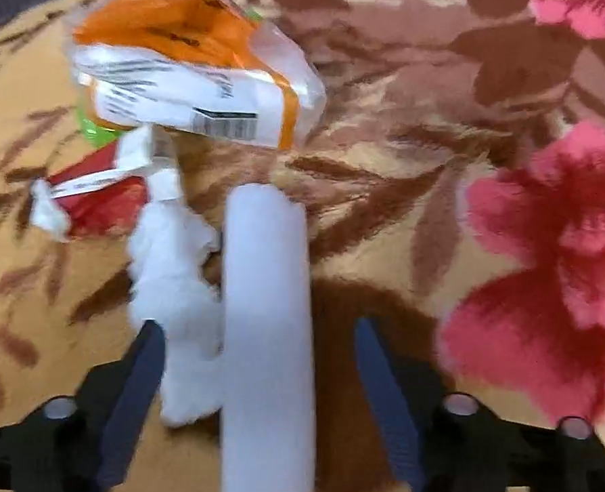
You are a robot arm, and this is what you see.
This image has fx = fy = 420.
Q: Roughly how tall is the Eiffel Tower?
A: About 330 metres
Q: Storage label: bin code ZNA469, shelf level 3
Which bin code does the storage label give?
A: The storage label gives bin code ZNA469.
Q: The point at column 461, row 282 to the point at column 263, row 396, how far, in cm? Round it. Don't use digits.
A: Nine centimetres
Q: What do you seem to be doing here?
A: You seem to be lining up your gripper to pick up the long white cylinder.
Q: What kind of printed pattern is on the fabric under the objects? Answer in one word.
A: Floral
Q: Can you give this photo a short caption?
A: A gripper reaches over a floral cloth with a few small items lying on it.
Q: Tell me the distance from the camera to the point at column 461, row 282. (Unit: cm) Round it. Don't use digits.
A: Sixteen centimetres
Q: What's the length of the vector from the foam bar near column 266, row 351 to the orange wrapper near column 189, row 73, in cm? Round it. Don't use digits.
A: Eleven centimetres
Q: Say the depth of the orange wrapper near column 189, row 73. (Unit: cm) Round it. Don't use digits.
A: Sixteen centimetres
